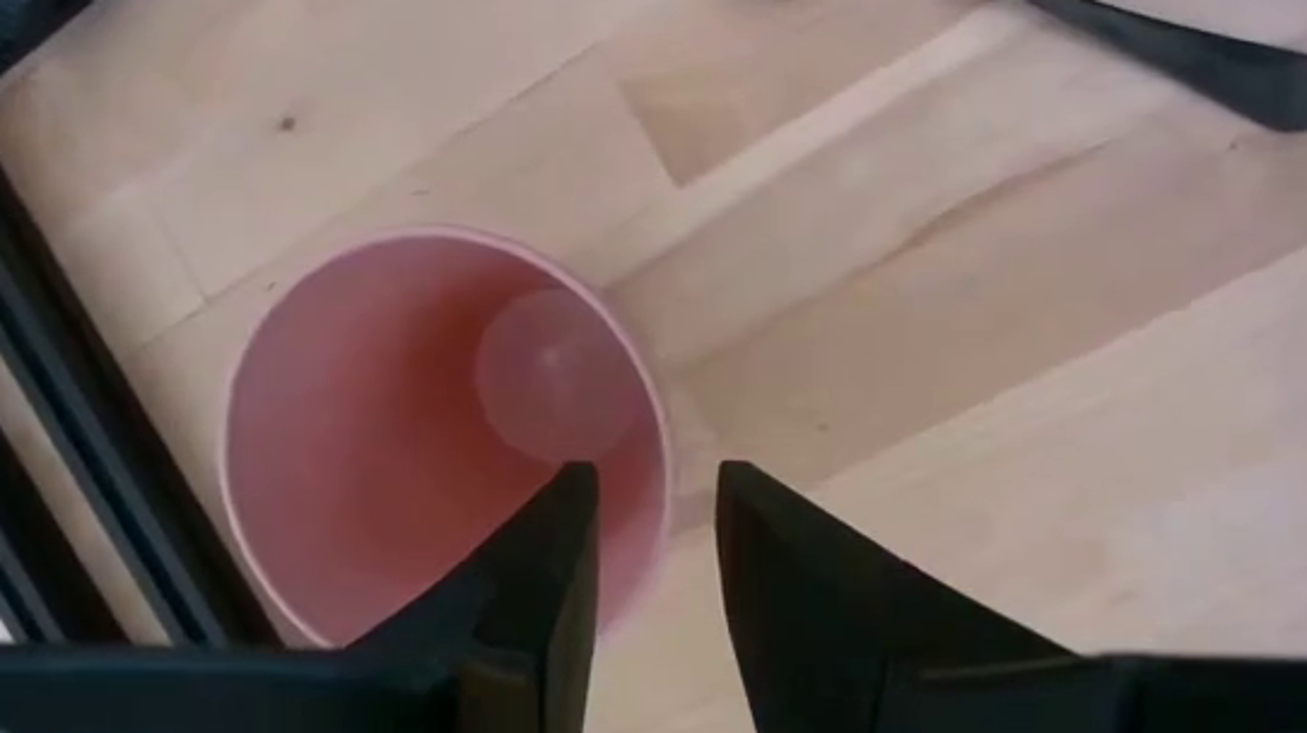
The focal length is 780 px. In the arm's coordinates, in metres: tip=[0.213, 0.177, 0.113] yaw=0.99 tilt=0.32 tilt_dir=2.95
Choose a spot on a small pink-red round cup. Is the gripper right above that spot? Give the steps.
Small pink-red round cup: at (444, 430)
Spot straight below the gripper: (669, 411)
Error right in the image: about -0.061 m
Error up in the image: about -0.003 m
Image right, in the arm's axes = (cos(yaw), sin(yaw)) = (cos(0.99), sin(0.99)) = (0.549, 0.836)
Image up, in the arm's axes = (-sin(yaw), cos(yaw)) = (-0.836, 0.549)
Move = error right * image right + error up * image up = -0.061 * (0.549, 0.836) + (-0.003) * (-0.836, 0.549) = (-0.031, -0.053) m
New position = tip + move = (0.213, 0.177) + (-0.031, -0.053) = (0.182, 0.124) m
Distance to move = sqrt((-0.031)^2 + (-0.053)^2) = 0.061 m
Lined up (within 0.02 m)? 0.061 >= 0.02, so no
